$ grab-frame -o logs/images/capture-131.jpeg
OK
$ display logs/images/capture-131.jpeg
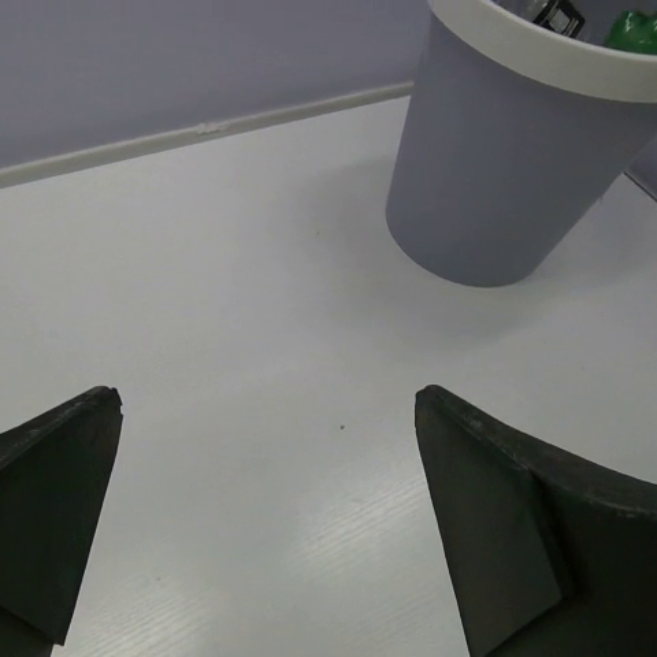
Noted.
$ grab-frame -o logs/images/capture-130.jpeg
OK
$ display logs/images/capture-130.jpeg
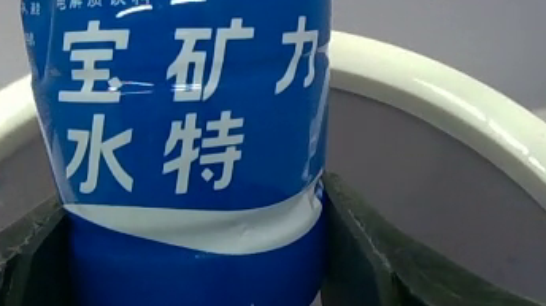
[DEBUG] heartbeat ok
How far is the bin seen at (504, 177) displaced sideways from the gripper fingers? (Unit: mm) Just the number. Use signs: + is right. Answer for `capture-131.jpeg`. 190
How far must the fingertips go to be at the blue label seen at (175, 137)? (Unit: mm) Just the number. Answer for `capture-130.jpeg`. 60
